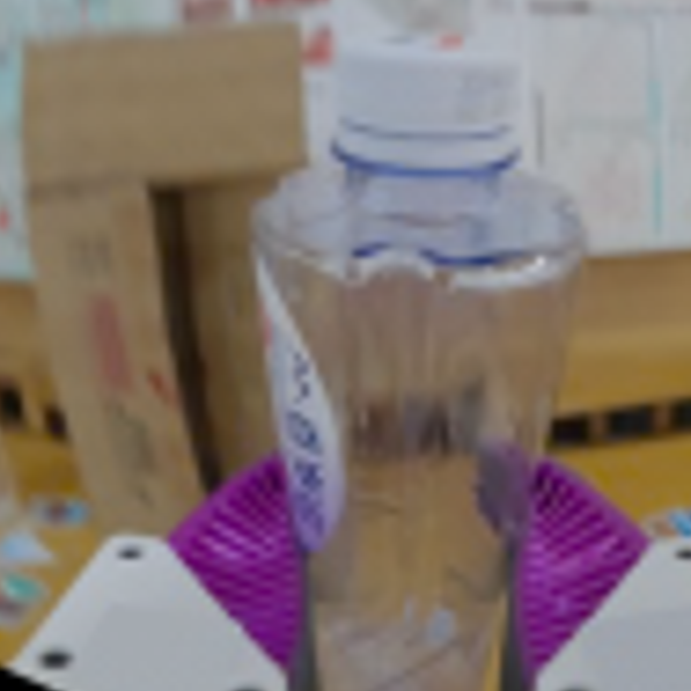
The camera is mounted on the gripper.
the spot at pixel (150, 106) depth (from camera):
40.9 cm
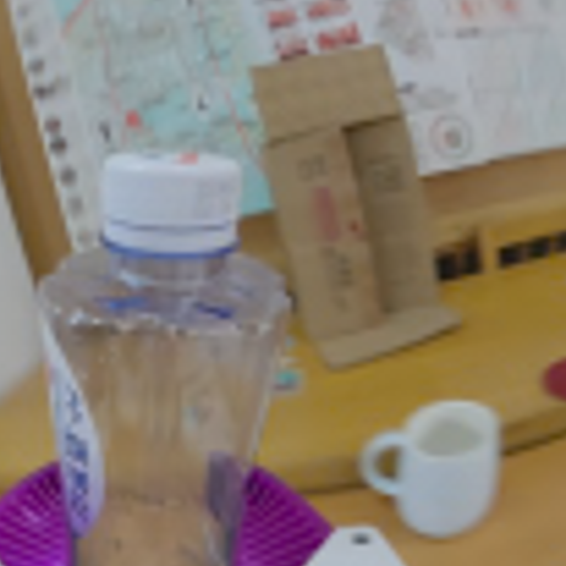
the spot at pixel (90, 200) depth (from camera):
90.1 cm
